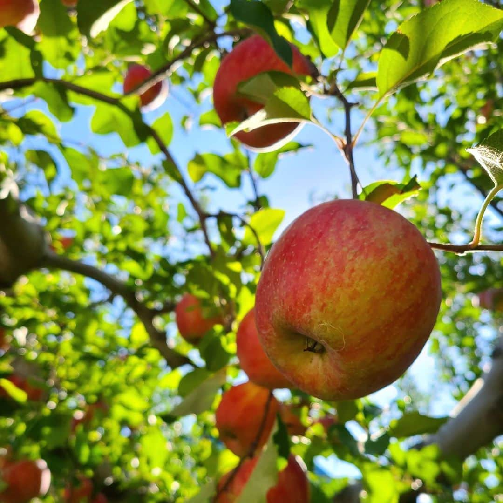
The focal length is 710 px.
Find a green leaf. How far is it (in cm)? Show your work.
Location: (276, 111)
Edges: (226, 131), (308, 100)
Size in the image = √((308 − 226)² + (131 − 100)²) = 88 px
Real size ≈ 4.8 cm
Depth = focal length × real size ÷ size in the image = 710 × 4.8 ÷ 88 = 38.7 cm
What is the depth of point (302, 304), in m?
0.346
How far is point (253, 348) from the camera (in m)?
0.465
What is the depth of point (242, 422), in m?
0.525
